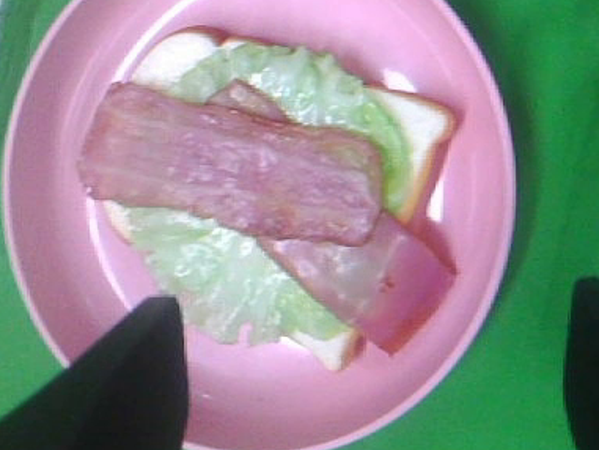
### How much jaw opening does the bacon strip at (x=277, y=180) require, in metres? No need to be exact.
0.04 metres

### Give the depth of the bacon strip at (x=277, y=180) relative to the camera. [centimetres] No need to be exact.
30 centimetres

